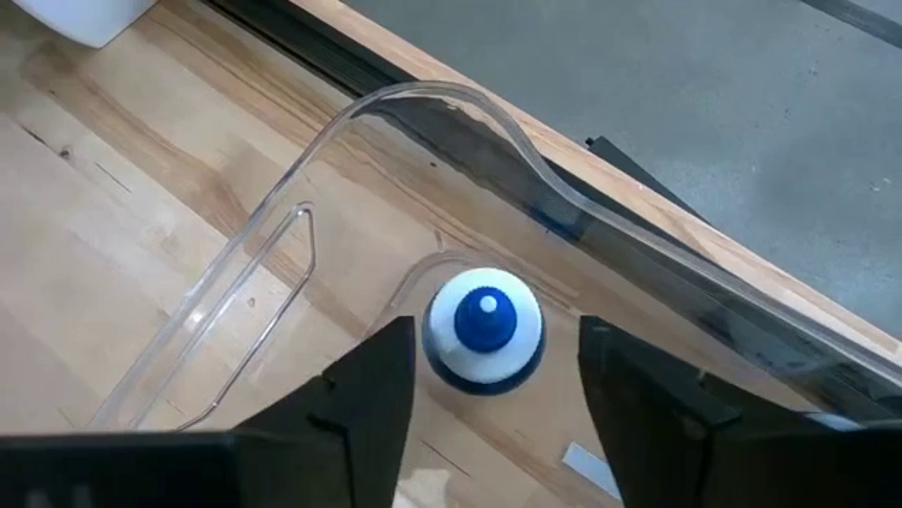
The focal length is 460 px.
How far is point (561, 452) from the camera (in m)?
0.192
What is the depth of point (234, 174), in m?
0.233
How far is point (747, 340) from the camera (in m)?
0.197
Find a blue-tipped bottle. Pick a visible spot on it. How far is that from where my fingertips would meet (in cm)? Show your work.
Where the fingertips would meet: pixel (504, 335), depth ≈ 10.9 cm
Blue-tipped bottle: pixel (484, 323), depth ≈ 10.1 cm
Forward = object depth - fingertip depth = 10.1 - 10.9 = -0.8 cm
Right of the fingertips ≈ -0.5 cm
Down from the fingertips ≈ -0.4 cm
Total distance = √(forward² + right² + down²) = √((-0.8)² + (-0.5)² + (-0.4)²) = 1.0 cm
